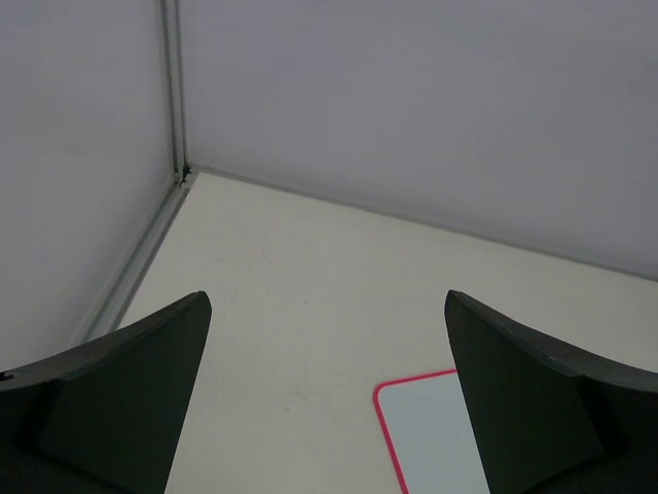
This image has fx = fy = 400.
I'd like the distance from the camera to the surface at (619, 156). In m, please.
Depth: 0.73 metres.
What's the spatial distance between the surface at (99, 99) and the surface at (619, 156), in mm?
roughly 852 millimetres
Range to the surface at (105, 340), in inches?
I'd estimate 4 inches.
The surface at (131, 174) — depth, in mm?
Approximately 643 millimetres.
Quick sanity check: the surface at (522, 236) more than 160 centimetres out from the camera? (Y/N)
N
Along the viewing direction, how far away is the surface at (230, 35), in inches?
26 inches from the camera.
